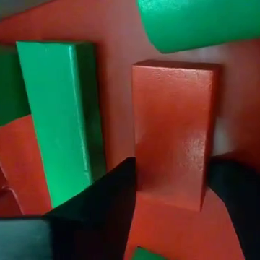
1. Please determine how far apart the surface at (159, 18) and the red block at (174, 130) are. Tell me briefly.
It's about 4.0 cm.
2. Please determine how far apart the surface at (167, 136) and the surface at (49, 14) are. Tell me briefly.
It's about 7.3 cm.
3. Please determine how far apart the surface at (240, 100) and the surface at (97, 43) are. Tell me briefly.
It's about 6.2 cm.
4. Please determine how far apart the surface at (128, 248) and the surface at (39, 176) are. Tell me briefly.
It's about 7.1 cm.
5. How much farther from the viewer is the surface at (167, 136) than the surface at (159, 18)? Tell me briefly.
Something like 2.5 cm.
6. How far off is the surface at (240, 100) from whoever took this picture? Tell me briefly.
The surface at (240, 100) sits about 8.3 cm away.
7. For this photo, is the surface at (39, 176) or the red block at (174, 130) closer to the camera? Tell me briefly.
The red block at (174, 130) is the nearer one.
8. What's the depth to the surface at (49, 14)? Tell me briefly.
That's 10.6 cm.
